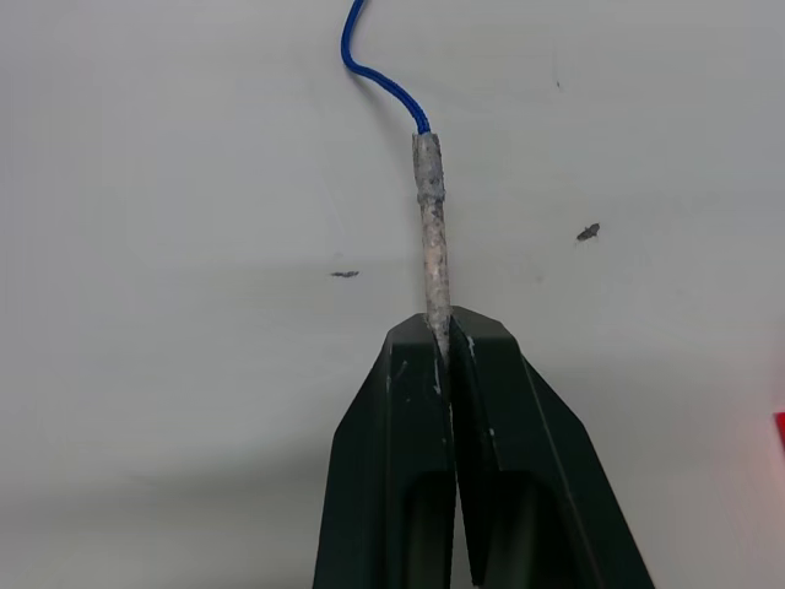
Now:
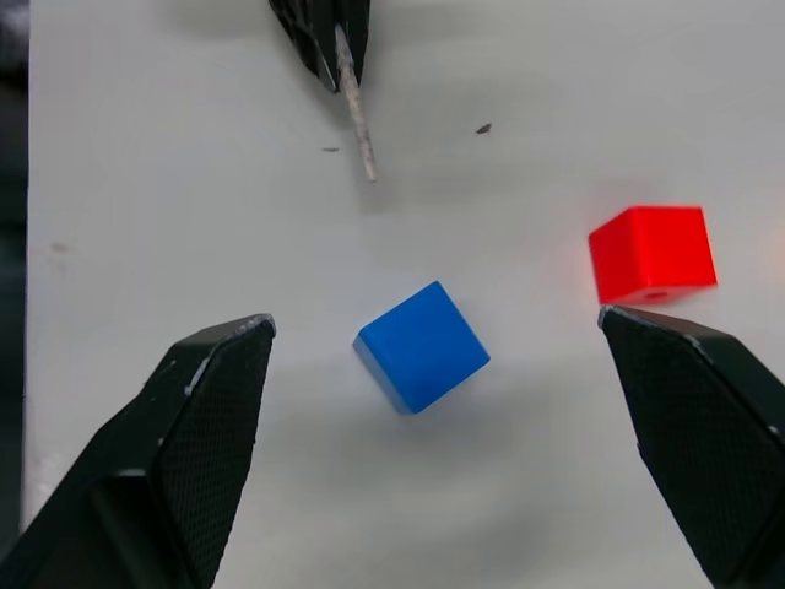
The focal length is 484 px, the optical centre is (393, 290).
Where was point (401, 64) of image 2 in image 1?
[455, 131]
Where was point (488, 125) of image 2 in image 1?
[593, 227]
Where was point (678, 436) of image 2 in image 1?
on the gripper
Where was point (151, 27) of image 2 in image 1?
[91, 88]
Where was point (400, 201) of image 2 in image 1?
hidden
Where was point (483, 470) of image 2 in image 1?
out of view
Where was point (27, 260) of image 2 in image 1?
out of view
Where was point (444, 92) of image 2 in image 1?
[521, 172]
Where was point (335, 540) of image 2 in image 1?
out of view
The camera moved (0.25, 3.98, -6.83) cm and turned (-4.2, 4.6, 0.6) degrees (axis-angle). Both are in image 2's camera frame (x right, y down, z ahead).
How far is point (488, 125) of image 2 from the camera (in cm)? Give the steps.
Same point in image 1: (593, 227)
Lens distortion: small
Without the rotation = (593, 227) rotated by (4.2, -4.6, -0.6) degrees = (550, 191)
Disparity in y = 191 - 125 = 66 px
Pixels from centre = 191 - 290 = -99 px
Depth = (focal length * move down - pixels from centre * move ahead) / disparity = (484 * 3.98 - (-99) * (-6.83)) / 66 = (1926.32 - 676.17) / 66 = 1250.15 / 66 = 18.9 cm
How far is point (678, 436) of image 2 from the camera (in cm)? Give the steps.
Same point in image 1: it moves with the camera, so can't triangulate
Depth: about 7.5 cm
